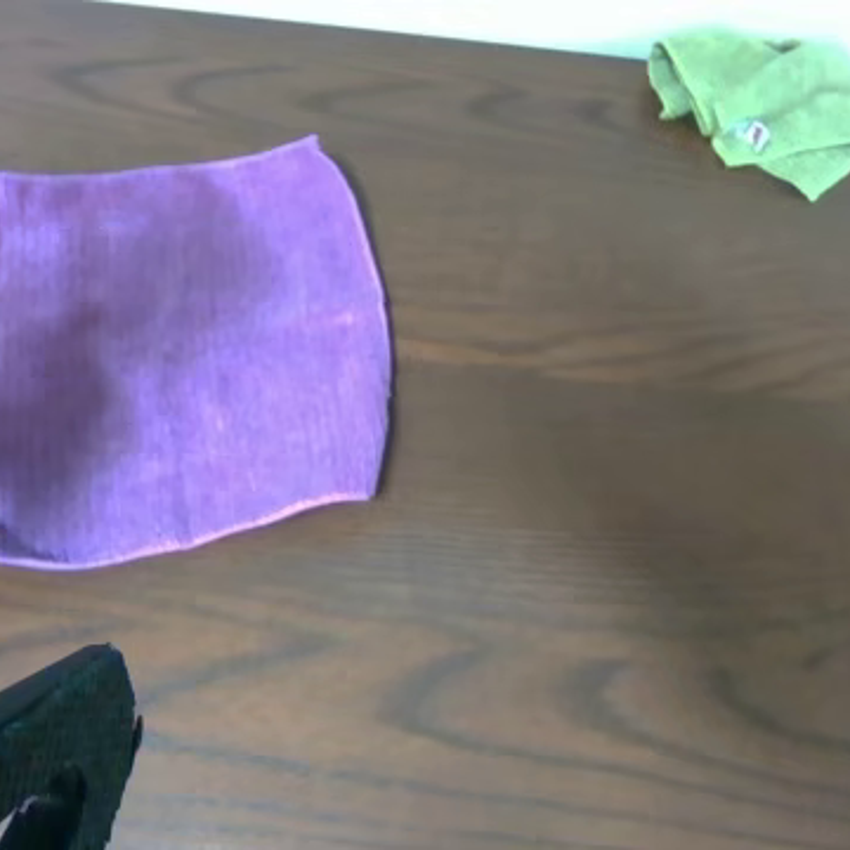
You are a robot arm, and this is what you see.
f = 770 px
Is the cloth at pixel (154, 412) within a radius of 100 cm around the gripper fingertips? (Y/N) Y
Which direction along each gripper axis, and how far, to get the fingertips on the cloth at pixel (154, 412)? left: 20.5 cm, down: 11.5 cm, forward: 34.8 cm
